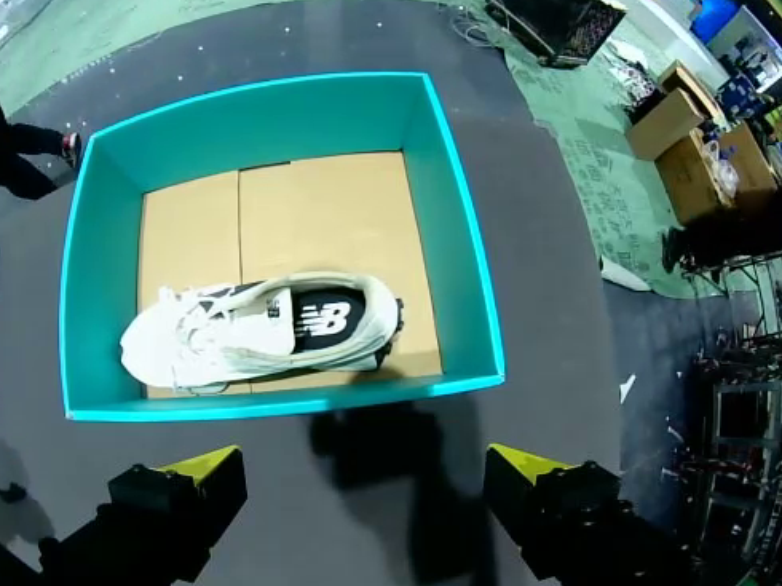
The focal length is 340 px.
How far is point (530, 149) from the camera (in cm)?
42.3
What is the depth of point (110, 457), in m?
0.325
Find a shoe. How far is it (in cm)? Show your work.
Pixel: (260, 331)
Edges: (256, 283), (267, 378)
Size in pixels = sqrt((267 - 256)^2 + (378 - 283)^2) = 96 px
True size: about 8.0 cm
Distance from the camera = focal length * true size / size in pixels = 340 * 8.0 / 96 = 28.3 cm
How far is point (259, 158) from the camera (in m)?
0.362
